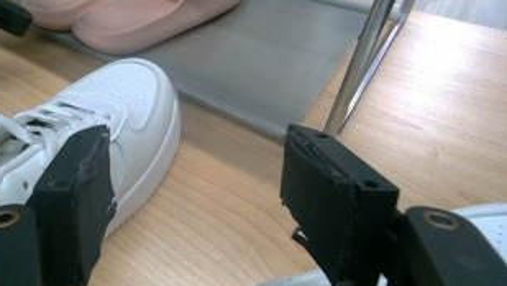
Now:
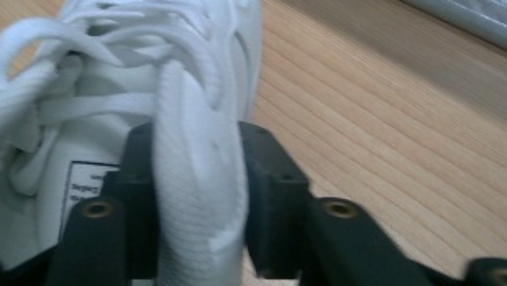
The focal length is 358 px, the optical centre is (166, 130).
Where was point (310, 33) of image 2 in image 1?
hidden
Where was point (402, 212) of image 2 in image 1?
[166, 227]
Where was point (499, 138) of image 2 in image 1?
[232, 178]
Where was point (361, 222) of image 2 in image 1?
on the gripper
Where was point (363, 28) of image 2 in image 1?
hidden
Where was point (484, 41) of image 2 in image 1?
[234, 122]
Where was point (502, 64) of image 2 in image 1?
[241, 135]
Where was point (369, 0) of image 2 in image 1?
hidden
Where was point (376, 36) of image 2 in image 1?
hidden
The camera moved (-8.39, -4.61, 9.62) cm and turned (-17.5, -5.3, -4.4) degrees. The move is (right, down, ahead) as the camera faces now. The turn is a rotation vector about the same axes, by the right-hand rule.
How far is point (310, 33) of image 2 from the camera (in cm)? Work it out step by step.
Same point in image 1: hidden, so can't triangulate
Depth: about 20.7 cm
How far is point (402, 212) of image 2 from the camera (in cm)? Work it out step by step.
Same point in image 1: (166, 227)
Lens distortion: small
Corrected for the turn = (166, 227) rotated by (17.5, 5.3, 4.4) degrees = (196, 117)
Parallax in x = 196 - 402 = -206 px
Pixels from centre = 196 - 166 = 30 px
Depth = (focal length * move right - pixels from centre * move ahead) / parallax = (358 * (-8.39) - 30 * 9.62) / (-206) = (-3003.62 - 288.6) / (-206) = -3292.22 / (-206) = 16.0 cm
